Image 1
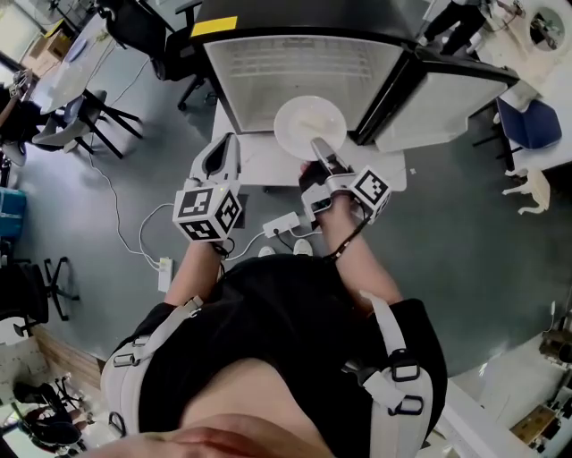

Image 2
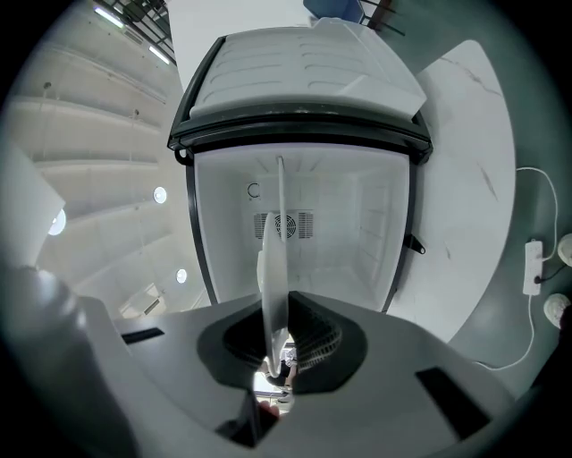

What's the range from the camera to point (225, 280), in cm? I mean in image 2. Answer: 32.1 cm
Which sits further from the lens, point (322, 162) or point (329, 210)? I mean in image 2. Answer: Point (329, 210)
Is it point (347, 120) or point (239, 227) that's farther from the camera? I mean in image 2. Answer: Point (239, 227)
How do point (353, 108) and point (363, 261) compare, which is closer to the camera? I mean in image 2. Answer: Point (353, 108)
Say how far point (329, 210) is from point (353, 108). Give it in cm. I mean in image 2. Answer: 31.9 cm
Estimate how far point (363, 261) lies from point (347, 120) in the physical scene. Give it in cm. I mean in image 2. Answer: 40.2 cm
